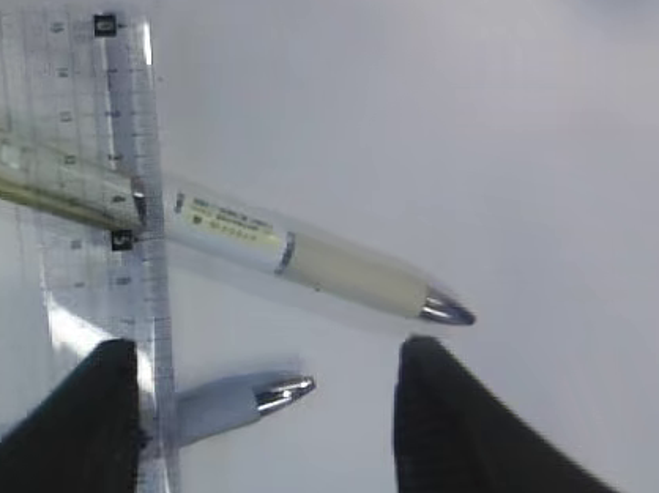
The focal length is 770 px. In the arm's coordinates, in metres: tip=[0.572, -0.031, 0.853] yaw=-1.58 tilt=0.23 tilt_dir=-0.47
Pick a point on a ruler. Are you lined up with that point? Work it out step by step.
Ruler: at (76, 65)
Where the gripper would land: (233, 266)
Error right in the picture ≈ -0.037 m
Error up in the picture ≈ 0.051 m
Picture right, in the arm's axes = (cos(yaw), sin(yaw)) = (cos(-1.58), sin(-1.58)) = (-0.009, -1.000)
Picture up, in the arm's axes = (-sin(yaw), cos(yaw)) = (1.000, -0.009)
Move = error right · picture right + error up · picture up = -0.037 · (-0.009, -1.000) + 0.051 · (1.000, -0.009) = (0.051, 0.037) m
New position = tip + move = (0.572, -0.031) + (0.051, 0.037) = (0.623, 0.006) m
Distance to move = √(0.051² + 0.037²) = 0.063 m
Lined up (within 0.02 m)? 0.063 ≥ 0.02, so no
